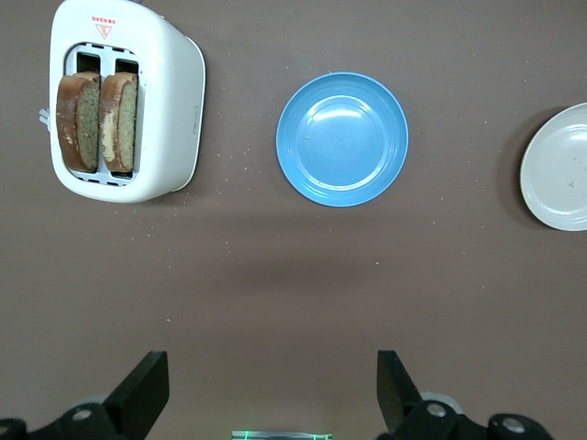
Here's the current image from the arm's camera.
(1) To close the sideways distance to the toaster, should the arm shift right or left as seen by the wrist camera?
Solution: left
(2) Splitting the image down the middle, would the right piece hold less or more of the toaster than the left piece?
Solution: less
